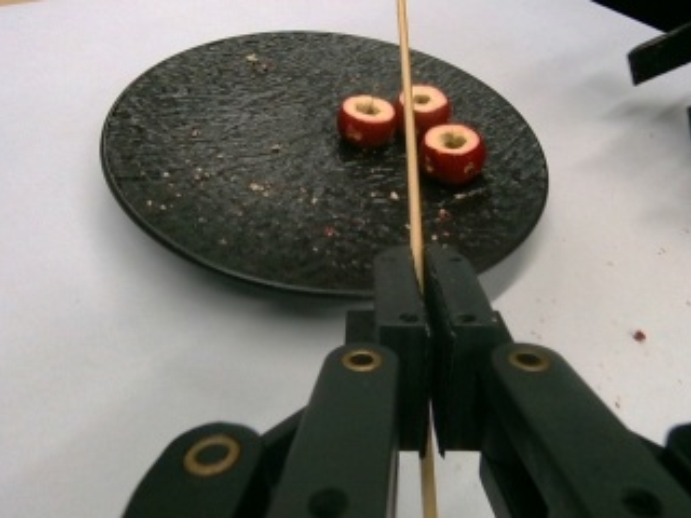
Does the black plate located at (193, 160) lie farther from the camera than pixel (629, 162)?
no
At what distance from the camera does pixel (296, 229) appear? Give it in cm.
19.4 centimetres
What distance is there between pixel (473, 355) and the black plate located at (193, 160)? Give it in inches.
7.0 inches
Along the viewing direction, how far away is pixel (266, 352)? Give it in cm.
17.0 centimetres
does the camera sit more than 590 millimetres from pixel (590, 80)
no
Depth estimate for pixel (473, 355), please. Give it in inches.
2.9 inches
